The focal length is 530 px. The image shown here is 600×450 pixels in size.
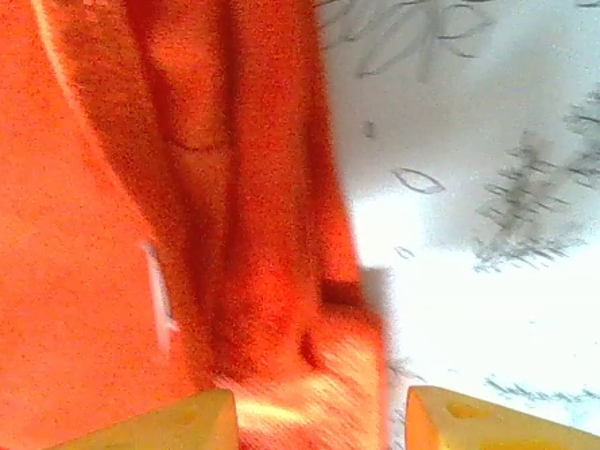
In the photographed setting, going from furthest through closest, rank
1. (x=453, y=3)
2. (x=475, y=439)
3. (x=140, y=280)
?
(x=140, y=280)
(x=453, y=3)
(x=475, y=439)

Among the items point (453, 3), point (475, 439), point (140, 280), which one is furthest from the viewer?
point (140, 280)

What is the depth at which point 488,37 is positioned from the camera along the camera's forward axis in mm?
97

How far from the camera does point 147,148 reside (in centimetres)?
9.9

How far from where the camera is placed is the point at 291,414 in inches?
5.01

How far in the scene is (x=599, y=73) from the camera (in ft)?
0.313

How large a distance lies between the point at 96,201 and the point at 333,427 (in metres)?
0.076

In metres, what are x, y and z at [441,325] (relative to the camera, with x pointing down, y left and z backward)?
(0.024, -0.034, -0.125)

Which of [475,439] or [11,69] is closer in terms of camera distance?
[475,439]

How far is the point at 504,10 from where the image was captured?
94mm

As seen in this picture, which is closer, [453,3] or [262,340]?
[453,3]

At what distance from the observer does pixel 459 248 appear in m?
0.116

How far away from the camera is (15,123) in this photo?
0.110 metres

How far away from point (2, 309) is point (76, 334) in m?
0.018

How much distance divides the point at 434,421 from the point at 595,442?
0.021 meters

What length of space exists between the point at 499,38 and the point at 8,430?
0.148 metres

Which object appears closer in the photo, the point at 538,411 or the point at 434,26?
the point at 434,26

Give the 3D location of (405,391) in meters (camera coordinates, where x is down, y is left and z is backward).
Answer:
(0.043, -0.027, -0.135)

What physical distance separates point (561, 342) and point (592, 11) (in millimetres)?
72

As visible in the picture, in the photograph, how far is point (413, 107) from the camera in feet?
0.345

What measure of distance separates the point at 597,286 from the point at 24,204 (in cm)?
12.6

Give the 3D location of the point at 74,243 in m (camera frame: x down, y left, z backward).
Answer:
(0.004, 0.049, -0.116)

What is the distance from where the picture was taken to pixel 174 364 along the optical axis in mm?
125
